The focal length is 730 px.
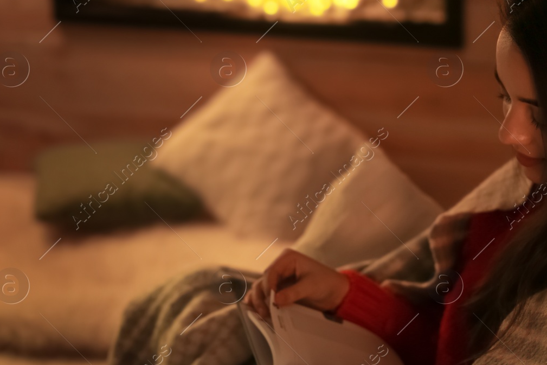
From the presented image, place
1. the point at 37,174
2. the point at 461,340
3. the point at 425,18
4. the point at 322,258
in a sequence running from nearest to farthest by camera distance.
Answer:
1. the point at 461,340
2. the point at 322,258
3. the point at 425,18
4. the point at 37,174

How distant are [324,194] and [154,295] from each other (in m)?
0.58

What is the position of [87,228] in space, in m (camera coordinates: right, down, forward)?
(-0.43, 0.11, 1.76)

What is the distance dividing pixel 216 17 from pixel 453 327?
1.13 meters

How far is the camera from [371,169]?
52.6 inches

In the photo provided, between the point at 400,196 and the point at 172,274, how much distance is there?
1.76ft

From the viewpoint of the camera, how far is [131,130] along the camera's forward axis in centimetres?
202

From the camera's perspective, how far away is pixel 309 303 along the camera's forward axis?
97cm

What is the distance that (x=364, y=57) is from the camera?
169 cm

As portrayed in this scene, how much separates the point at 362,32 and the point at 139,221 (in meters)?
0.68

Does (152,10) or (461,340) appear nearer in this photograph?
(461,340)

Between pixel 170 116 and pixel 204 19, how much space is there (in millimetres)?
297

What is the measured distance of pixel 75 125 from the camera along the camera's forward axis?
6.83ft

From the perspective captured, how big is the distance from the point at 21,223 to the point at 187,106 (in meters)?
0.50

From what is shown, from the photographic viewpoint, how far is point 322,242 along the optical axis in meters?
1.24

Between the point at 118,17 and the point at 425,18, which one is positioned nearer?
the point at 425,18

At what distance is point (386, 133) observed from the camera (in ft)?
5.65

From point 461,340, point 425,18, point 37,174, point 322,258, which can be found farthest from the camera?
point 37,174

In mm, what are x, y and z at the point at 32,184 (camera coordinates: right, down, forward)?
(-661, 6, 2092)

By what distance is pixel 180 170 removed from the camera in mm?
1751

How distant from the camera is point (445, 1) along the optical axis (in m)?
1.53

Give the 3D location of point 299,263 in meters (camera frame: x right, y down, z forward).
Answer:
(0.03, 0.10, 0.95)

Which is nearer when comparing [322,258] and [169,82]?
[322,258]
